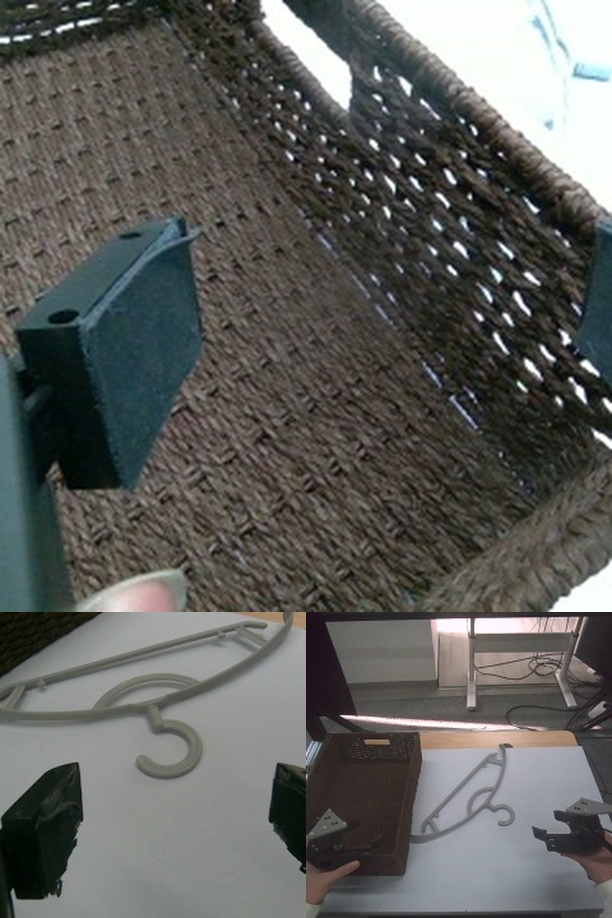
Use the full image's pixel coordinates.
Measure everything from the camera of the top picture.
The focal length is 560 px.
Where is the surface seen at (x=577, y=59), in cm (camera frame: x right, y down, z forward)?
(18.1, -16.5, 35.2)

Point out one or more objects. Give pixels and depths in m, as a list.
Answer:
- side wall (457, 241): 0.176 m

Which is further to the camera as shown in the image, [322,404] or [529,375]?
[322,404]

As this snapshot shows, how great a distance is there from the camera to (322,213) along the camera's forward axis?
0.853 ft

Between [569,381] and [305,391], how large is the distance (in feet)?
0.346

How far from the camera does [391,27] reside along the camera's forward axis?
16.4cm

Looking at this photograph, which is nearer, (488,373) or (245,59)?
(488,373)

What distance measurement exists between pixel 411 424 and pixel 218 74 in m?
0.223

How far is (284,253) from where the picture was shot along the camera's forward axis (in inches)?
10.31

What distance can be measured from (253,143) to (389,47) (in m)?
0.141

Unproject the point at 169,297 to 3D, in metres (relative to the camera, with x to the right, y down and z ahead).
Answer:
(-0.024, -0.002, 0.100)

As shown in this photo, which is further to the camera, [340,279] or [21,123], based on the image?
[21,123]

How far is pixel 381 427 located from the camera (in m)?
0.217

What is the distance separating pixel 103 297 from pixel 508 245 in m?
0.114

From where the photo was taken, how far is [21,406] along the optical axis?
7.1 centimetres

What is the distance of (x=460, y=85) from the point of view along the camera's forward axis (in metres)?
0.148

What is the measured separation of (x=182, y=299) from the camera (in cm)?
10.6

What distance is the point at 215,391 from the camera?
0.739 feet
